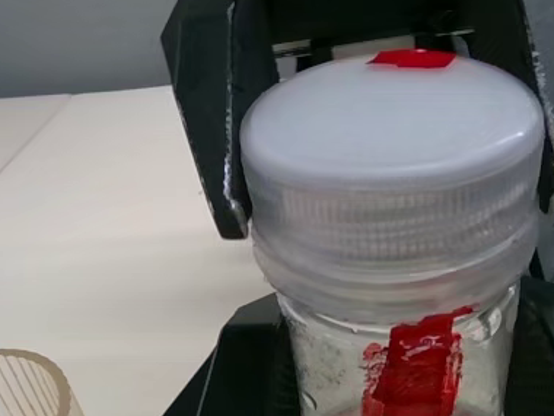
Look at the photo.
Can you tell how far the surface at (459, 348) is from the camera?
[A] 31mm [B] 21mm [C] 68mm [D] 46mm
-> C
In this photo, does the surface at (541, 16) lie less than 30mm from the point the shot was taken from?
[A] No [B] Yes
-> A
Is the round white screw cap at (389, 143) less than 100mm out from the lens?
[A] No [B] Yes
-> B
